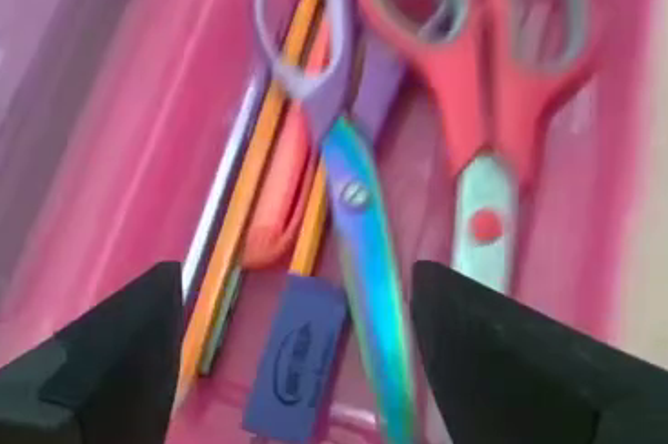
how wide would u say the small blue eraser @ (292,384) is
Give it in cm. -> 2.2
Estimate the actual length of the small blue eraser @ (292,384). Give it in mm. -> 49
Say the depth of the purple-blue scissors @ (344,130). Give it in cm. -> 19.7
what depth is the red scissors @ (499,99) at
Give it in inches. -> 7.2
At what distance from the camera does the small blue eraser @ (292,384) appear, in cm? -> 17.4
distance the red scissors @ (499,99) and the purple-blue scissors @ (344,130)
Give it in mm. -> 49
